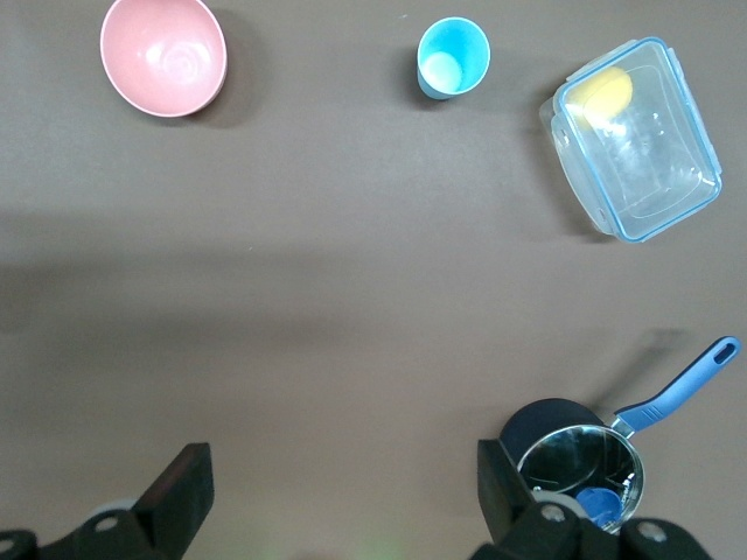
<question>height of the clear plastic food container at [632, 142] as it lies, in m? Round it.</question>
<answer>0.08</answer>
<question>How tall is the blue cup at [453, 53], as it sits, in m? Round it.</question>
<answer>0.07</answer>
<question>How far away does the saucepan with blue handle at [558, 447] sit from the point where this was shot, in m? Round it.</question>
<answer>0.60</answer>
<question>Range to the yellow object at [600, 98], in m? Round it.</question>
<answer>0.50</answer>
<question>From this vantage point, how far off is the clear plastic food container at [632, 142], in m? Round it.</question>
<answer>0.52</answer>
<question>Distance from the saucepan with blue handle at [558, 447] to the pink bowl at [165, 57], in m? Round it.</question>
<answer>0.69</answer>
